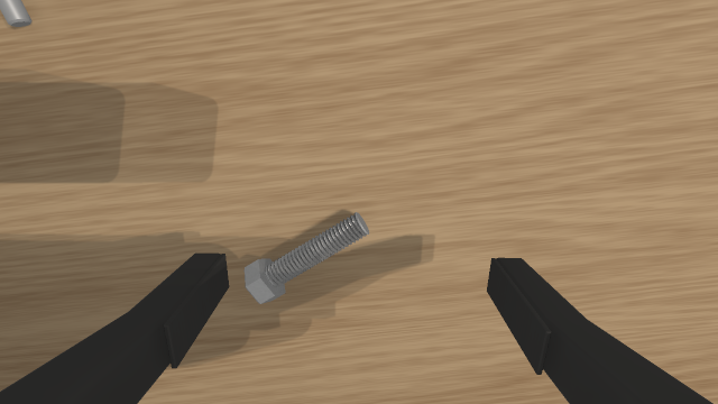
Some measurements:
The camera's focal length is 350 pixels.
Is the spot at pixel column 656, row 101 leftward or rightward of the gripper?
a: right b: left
a
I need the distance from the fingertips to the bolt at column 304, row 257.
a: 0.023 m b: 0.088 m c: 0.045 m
a
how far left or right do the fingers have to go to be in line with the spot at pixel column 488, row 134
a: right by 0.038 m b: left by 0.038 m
a
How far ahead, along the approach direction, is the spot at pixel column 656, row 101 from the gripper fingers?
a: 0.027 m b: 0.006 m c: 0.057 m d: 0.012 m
a
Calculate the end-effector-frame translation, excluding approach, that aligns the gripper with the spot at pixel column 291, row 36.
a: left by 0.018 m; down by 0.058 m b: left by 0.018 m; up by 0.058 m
b
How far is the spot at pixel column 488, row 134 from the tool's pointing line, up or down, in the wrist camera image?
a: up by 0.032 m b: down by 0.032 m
a
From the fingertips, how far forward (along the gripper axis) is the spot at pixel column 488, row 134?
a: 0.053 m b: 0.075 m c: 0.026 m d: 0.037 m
c
